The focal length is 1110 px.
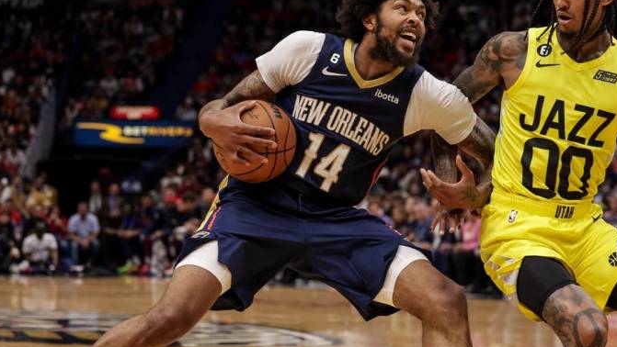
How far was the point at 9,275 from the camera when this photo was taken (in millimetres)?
19297

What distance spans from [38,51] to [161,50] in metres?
3.31

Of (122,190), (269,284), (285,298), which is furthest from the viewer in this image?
(122,190)

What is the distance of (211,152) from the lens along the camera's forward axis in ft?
83.0

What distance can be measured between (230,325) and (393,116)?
556 cm

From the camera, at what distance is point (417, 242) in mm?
16576

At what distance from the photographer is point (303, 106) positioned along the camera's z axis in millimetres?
5479

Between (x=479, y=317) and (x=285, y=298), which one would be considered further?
(x=285, y=298)

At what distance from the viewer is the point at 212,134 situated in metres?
5.20

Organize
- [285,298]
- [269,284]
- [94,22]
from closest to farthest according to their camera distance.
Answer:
[285,298] → [269,284] → [94,22]

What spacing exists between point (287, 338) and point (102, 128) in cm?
1771

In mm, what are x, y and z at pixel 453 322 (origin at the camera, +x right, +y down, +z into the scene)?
(646, 664, 4905)

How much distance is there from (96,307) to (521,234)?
8356 mm

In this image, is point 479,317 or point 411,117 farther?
point 479,317

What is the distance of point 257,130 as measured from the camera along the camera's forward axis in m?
5.09

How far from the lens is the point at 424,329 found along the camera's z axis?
4973 mm

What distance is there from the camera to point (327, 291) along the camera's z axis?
16464 mm

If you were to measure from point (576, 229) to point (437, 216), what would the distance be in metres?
0.84

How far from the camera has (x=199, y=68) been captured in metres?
30.1

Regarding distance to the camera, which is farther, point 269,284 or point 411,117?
point 269,284

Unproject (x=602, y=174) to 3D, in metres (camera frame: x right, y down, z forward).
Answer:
(1.39, 0.01, 5.20)

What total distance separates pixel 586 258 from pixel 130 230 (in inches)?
647

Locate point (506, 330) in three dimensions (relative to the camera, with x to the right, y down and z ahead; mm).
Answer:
(1959, 1554, 10932)
